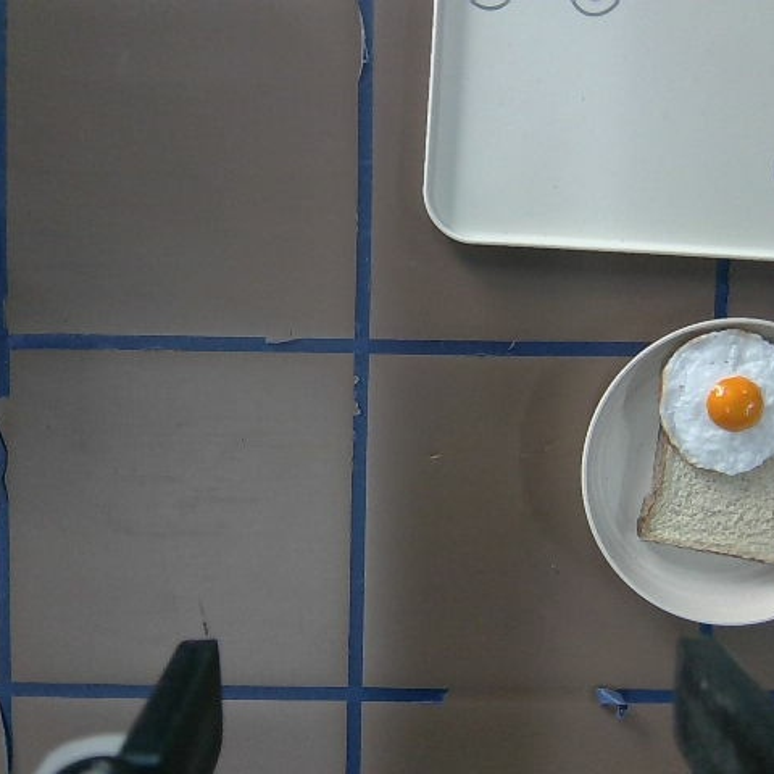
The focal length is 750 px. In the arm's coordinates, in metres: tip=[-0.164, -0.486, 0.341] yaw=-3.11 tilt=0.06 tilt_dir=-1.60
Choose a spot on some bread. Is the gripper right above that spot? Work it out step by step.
Bread: at (750, 515)
Spot straight below the gripper: (400, 450)
Error right in the image ≈ 0.231 m
Error up in the image ≈ -0.043 m
Image right, in the arm's axes = (cos(yaw), sin(yaw)) = (cos(-3.11), sin(-3.11)) = (-1.000, -0.032)
Image up, in the arm's axes = (-sin(yaw), cos(yaw)) = (0.032, -1.000)
Move = error right × image right + error up × image up = 0.231 × (-1.000, -0.032) + (-0.043) × (0.032, -1.000) = (-0.232, 0.036) m
Target = tip + move = (-0.164, -0.486) + (-0.232, 0.036) = (-0.396, -0.450) m
Distance to move = √((-0.232)² + 0.036²) = 0.235 m
Lined up (within 0.02 m)? 0.235 ≥ 0.02, so no
